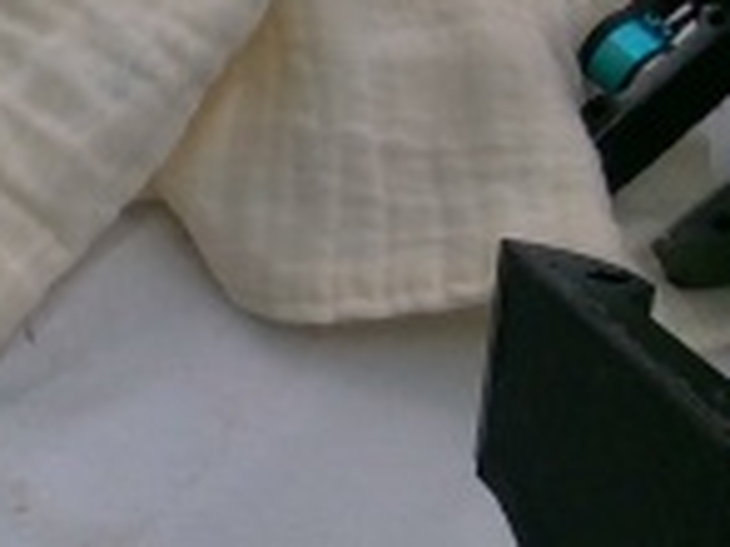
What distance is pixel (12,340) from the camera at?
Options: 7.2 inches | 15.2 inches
7.2 inches
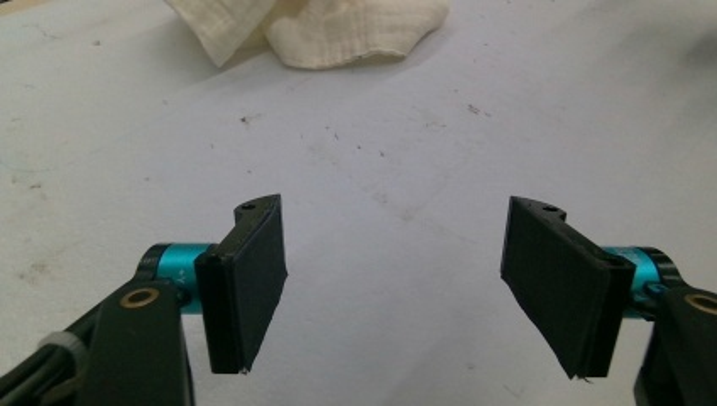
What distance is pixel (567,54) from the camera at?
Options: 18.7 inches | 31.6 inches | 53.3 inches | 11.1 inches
11.1 inches
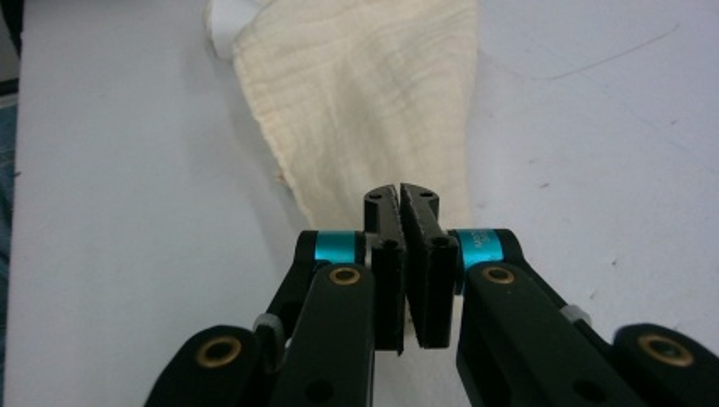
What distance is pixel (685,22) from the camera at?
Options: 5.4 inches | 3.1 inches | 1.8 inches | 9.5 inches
9.5 inches
